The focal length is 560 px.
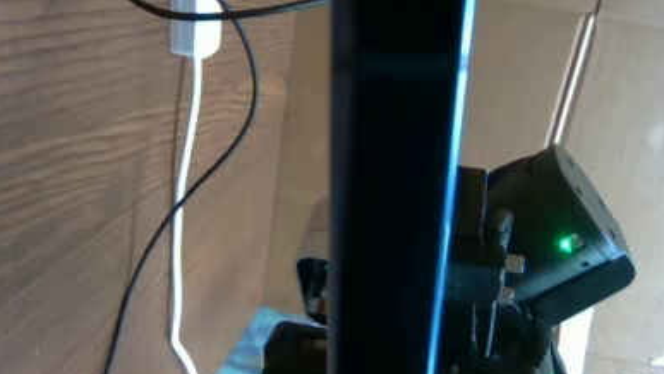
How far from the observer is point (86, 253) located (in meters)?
0.409

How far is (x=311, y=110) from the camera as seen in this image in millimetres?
936

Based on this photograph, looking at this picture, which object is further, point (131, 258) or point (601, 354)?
point (601, 354)

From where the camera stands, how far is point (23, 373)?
358 millimetres

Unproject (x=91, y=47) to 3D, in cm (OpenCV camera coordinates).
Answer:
(-15.5, -9.0, 37.1)

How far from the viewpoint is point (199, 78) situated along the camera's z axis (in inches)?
20.73

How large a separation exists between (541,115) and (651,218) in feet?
0.840

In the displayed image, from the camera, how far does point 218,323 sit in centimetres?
77.9

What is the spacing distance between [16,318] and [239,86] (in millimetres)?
399

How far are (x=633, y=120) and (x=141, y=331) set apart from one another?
767 millimetres

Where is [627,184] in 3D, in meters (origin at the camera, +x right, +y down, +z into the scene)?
(0.478, -0.004, 0.883)

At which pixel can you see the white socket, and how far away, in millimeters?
[184,35], 474 millimeters

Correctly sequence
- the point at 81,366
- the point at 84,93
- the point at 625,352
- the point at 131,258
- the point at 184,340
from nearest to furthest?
the point at 84,93, the point at 81,366, the point at 131,258, the point at 184,340, the point at 625,352

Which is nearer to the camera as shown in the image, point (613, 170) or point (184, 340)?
point (184, 340)

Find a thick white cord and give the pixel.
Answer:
(182, 175)

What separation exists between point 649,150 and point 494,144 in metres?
0.241

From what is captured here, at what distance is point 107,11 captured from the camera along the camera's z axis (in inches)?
15.03

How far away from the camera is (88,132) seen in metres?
0.385

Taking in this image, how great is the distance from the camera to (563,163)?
0.790 feet
